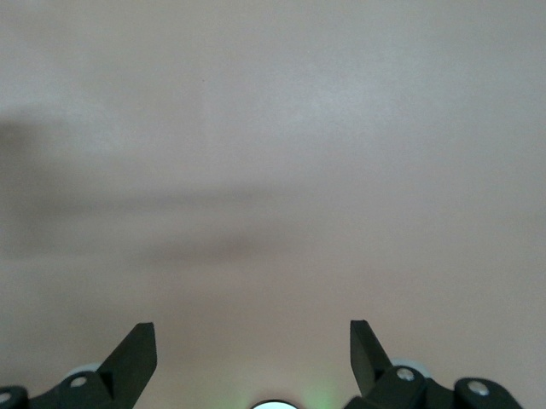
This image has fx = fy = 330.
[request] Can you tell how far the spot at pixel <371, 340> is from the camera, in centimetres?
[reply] 12.7 cm
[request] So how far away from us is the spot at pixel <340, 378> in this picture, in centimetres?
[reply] 70.6 cm
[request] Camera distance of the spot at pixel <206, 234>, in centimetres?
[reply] 64.7 cm
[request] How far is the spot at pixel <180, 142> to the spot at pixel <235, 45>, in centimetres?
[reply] 19.7 cm
